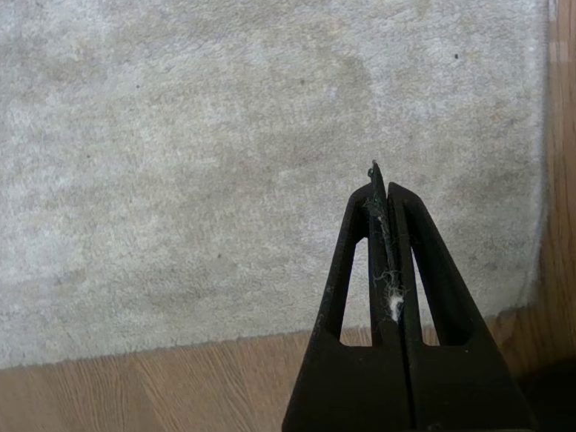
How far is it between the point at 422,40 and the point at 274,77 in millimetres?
136

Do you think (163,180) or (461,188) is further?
(163,180)

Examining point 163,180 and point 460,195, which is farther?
point 163,180

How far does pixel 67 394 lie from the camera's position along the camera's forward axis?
2.127 ft

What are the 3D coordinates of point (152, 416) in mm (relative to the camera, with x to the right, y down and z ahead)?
(-177, 263, 646)

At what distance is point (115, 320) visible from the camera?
1.901 ft

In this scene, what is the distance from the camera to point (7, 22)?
457 mm

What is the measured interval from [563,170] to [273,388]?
41.9cm

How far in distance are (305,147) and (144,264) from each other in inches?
8.77

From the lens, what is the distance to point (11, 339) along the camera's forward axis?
2.029 feet

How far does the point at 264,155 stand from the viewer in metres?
0.47

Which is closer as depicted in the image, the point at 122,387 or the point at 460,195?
the point at 460,195

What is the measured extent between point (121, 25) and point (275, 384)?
0.43 meters

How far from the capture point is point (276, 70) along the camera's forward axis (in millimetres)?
440

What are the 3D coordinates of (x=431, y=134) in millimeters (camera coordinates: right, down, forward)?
(135, -77, 442)

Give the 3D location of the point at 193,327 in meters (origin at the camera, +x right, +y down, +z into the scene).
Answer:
(-0.109, 0.129, 0.568)

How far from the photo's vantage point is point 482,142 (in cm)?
43.6

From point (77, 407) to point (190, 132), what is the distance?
41.9 centimetres

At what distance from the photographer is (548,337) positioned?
525 mm

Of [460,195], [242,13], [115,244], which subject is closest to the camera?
[242,13]

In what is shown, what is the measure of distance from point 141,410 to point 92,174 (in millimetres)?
325

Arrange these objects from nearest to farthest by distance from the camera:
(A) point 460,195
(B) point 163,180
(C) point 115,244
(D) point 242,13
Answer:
(D) point 242,13, (A) point 460,195, (B) point 163,180, (C) point 115,244

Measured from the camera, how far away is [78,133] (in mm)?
490
